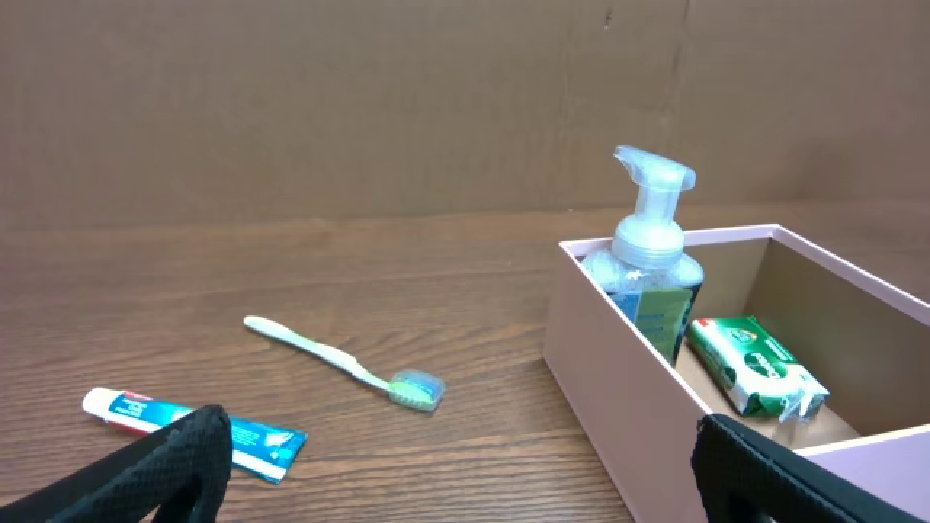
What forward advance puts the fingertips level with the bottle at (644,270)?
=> 193 mm
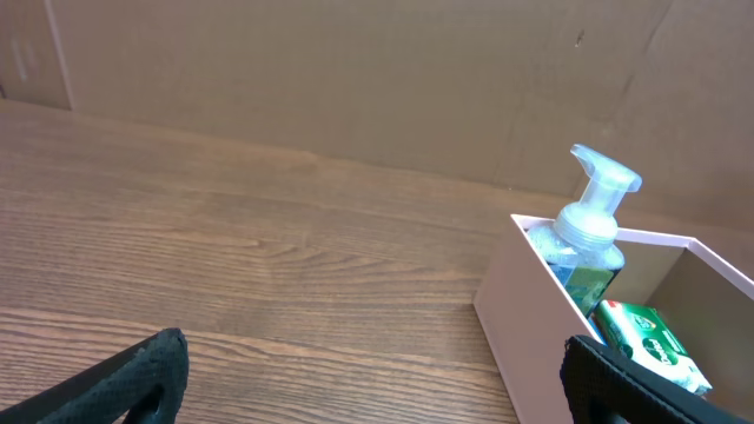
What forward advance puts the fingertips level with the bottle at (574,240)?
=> 176 mm
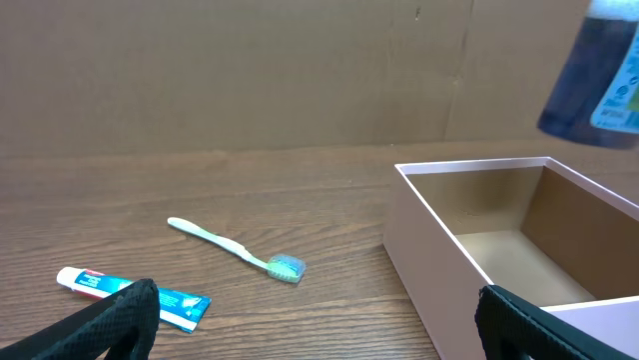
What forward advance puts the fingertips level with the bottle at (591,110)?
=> 158 mm
